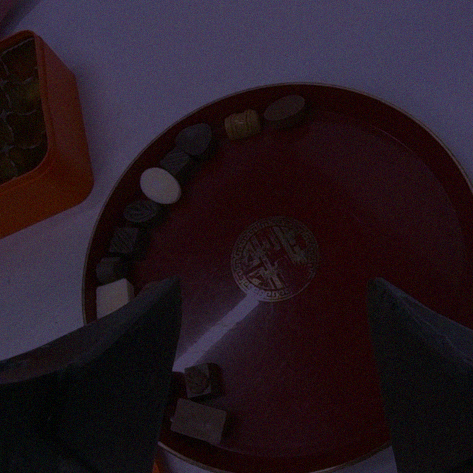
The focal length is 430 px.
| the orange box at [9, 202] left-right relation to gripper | left |
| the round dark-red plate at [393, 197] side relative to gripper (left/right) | right |
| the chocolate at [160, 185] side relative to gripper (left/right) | left |
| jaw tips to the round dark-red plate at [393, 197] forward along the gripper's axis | 15.1cm |
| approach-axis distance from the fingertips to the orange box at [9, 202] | 17.1cm |
